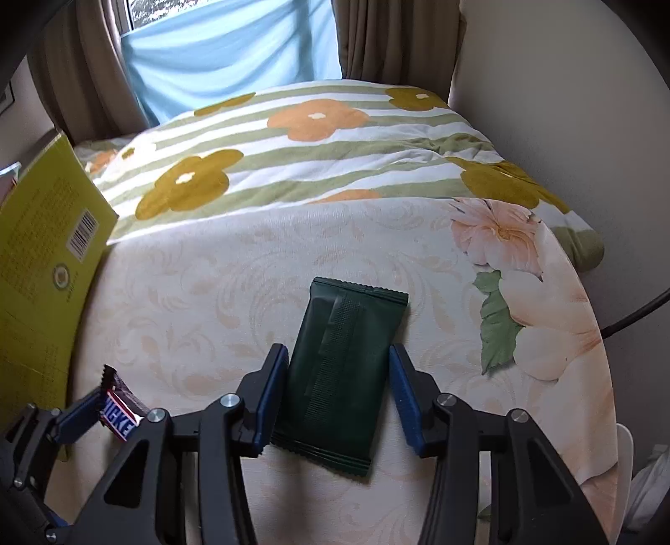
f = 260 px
- Roughly how far is the point at x=436, y=74 from the point at x=469, y=143 in the actual scene (metres)? Answer in a sentence.
- I'd say 0.612 metres.
- Roughly how far is the bed located at x=209, y=294 from the green packet located at x=341, y=377 in the actual scene (metres)? Answer in a sentence.
- I'd say 0.095 metres.
- Roughly how far is the point at x=253, y=328 from the point at x=175, y=297 in the actual scene (metres)? Answer in a sentence.
- I'd say 0.063 metres.
- Roughly how far is the point at x=299, y=85 from the point at x=493, y=442 in the actual scene (metres)? Answer in a sentence.
- I'd say 1.079 metres.
